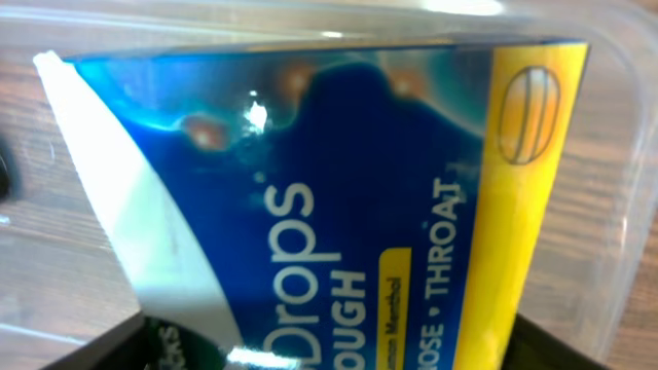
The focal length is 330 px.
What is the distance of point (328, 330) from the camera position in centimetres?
6.3

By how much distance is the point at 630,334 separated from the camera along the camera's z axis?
168 mm

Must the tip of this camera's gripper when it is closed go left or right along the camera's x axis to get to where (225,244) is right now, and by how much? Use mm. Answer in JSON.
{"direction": "left", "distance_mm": 17}

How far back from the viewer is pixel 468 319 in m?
0.062

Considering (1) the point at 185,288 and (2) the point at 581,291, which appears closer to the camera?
(1) the point at 185,288

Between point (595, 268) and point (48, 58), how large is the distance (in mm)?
308

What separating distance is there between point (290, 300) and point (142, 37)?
0.564ft

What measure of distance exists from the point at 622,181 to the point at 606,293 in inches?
2.27

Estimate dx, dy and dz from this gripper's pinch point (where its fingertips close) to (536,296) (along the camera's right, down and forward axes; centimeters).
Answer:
(10.9, 2.4, 7.6)

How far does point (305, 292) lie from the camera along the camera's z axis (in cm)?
6.0

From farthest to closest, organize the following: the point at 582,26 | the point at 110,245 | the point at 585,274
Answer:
the point at 110,245, the point at 585,274, the point at 582,26

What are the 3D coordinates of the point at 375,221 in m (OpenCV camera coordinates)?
(0.008, 0.006, 0.055)

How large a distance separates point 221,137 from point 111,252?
0.200 m

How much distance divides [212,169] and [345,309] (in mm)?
35

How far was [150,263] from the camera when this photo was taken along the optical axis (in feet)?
0.197

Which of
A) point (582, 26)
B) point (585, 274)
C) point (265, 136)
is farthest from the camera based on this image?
point (585, 274)

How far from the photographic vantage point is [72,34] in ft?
0.580

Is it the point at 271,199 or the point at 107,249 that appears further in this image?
the point at 107,249

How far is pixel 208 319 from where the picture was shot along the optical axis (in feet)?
0.207

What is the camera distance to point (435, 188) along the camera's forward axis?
53 millimetres

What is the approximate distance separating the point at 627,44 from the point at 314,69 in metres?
0.164

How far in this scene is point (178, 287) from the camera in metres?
0.061

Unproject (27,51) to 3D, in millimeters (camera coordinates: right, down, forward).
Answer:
(-165, -73, 183)

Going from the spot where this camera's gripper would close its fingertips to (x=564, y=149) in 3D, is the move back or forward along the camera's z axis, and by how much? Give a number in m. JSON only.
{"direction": "forward", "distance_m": 0.058}

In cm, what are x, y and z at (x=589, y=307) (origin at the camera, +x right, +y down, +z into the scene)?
(13.4, 6.3, 16.8)

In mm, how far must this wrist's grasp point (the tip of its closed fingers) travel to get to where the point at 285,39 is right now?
125

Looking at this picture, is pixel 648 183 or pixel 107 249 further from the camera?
pixel 107 249
